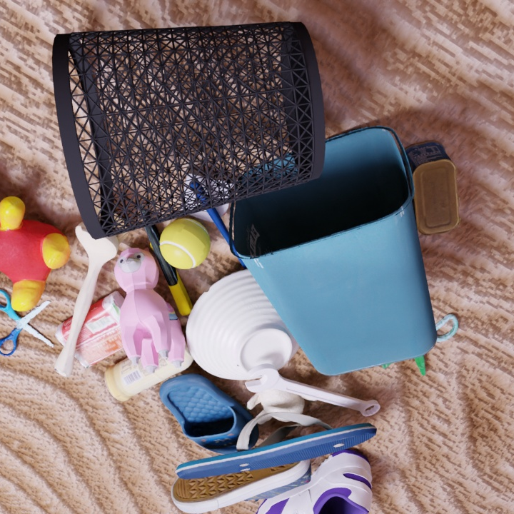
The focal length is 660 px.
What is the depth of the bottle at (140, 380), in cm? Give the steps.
Edge pixels: (108, 389), (188, 348)
Actual size across the view: about 13.1 cm
Apparent size = sqrt((188 - 108)^2 + (389 - 348)^2) = 90 px
Distance from the camera = focal length * actual size / apparent size = 660 * 13.1 / 90 = 96.1 cm
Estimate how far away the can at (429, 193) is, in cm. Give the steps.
Edge pixels: (427, 141), (442, 233)
Actual size across the view: about 11.0 cm
Apparent size = sqrt((442 - 427)^2 + (233 - 141)^2) = 93 px
Distance from the camera = focal length * actual size / apparent size = 660 * 11.0 / 93 = 78.1 cm
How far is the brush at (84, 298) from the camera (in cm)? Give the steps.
Edge pixels: (82, 223), (60, 374)
Actual size across the view: about 20.4 cm
Apparent size = sqrt((82 - 60)^2 + (374 - 223)^2) = 153 px
Distance from the camera = focal length * actual size / apparent size = 660 * 20.4 / 153 = 88.0 cm
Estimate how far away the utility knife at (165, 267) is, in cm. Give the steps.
Edge pixels: (149, 224), (188, 315)
Actual size across the view: about 13.3 cm
Apparent size = sqrt((188 - 149)^2 + (315 - 224)^2) = 99 px
Distance from the camera = focal length * actual size / apparent size = 660 * 13.3 / 99 = 88.7 cm
